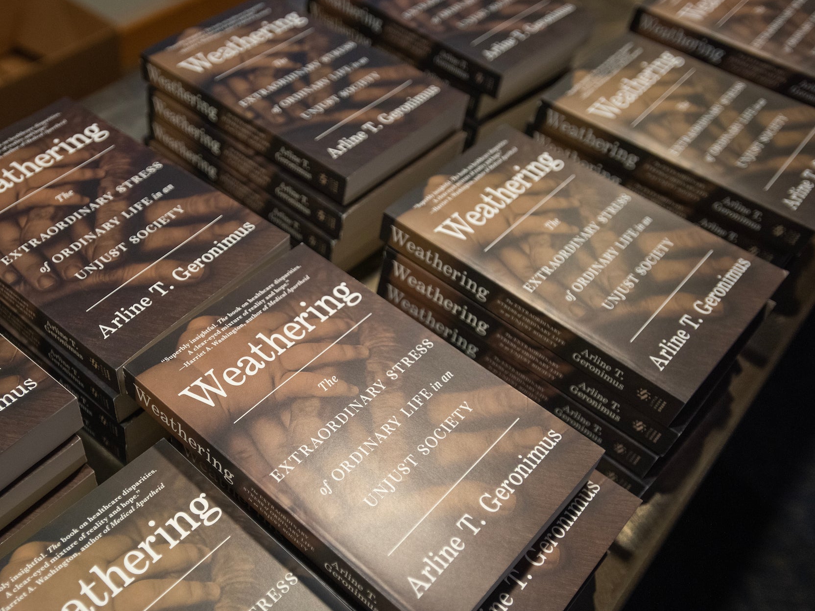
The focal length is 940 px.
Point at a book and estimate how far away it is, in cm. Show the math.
Location: (365, 441)
Edges: (189, 325), (520, 550)
Span in pixels = √((520 − 189)² + (550 − 325)²) = 400 px
Physical span ≈ 21.4 cm
Distance from the camera = focal length × physical span ÷ span in pixels = 940 × 21.4 ÷ 400 = 50.3 cm
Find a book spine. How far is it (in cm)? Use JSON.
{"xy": [289, 528], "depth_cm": 48.5}
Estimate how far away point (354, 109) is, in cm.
65.3
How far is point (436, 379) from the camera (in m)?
0.528
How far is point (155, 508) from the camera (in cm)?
49.4
